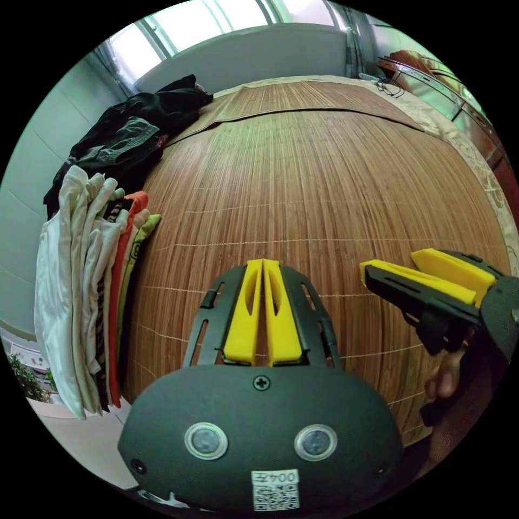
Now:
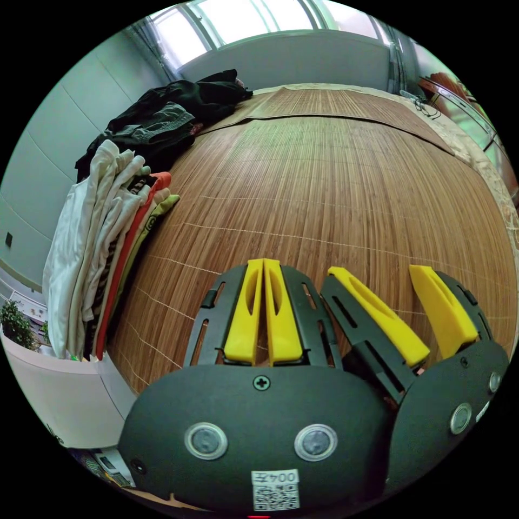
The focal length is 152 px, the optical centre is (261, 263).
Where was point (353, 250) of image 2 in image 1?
[358, 243]
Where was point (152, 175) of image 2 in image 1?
[127, 198]
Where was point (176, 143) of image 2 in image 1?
[144, 159]
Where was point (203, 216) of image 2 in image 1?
[194, 234]
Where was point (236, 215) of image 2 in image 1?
[232, 227]
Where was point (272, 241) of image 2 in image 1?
[278, 249]
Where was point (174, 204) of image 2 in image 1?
[157, 225]
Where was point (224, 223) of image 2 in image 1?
[220, 238]
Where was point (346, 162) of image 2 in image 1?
[330, 156]
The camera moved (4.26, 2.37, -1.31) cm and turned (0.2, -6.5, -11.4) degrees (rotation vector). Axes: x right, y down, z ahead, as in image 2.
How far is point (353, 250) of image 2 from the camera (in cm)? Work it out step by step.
Match in image 1: (358, 243)
Lens distortion: too large to triangulate
Estimated depth ~ 21.4 cm
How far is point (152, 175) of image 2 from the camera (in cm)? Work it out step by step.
Match in image 1: (127, 198)
Lens distortion: too large to triangulate
Estimated depth ~ 33.4 cm
